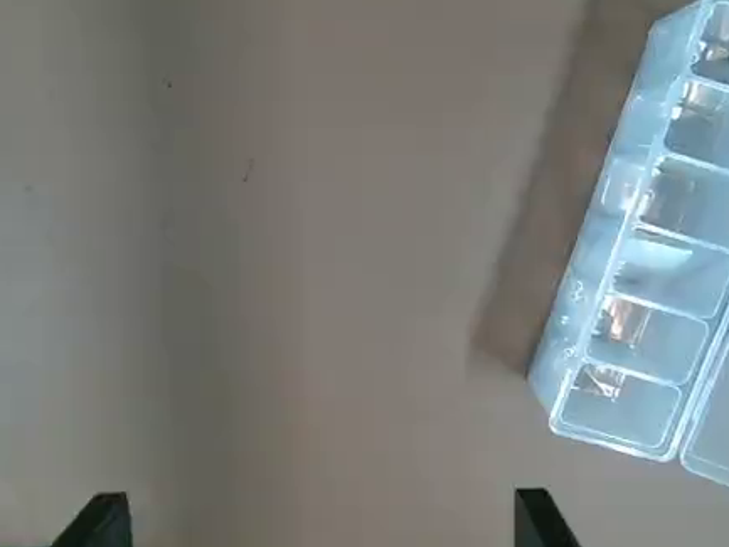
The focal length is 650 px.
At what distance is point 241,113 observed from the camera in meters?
0.56

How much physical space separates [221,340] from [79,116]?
0.23 meters

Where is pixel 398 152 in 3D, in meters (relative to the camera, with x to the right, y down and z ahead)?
(0.029, -0.106, 0.569)

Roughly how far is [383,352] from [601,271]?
0.21 metres

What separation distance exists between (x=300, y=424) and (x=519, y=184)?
11.82 inches

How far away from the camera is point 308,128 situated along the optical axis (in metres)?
0.56

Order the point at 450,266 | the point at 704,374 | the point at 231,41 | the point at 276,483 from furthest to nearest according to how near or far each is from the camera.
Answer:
the point at 276,483
the point at 450,266
the point at 231,41
the point at 704,374

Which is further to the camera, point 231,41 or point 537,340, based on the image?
point 537,340

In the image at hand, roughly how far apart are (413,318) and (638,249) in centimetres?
20.2

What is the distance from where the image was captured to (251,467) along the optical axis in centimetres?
62.5

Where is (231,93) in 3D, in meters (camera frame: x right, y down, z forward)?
(-0.114, -0.155, 0.556)

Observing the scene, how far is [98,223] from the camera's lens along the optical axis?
0.58 meters

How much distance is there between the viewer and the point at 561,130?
0.57m

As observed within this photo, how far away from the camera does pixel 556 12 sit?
1.797ft

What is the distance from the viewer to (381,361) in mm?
607

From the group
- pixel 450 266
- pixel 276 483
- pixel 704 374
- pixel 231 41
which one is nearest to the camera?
pixel 704 374

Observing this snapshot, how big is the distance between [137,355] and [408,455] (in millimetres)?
271

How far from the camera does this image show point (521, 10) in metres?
0.55

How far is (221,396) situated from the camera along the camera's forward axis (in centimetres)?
61.1

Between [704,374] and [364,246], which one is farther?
[364,246]

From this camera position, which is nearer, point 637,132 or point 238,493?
point 637,132

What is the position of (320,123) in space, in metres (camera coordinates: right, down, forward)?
(-0.038, -0.130, 0.563)

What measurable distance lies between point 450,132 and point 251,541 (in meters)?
0.43
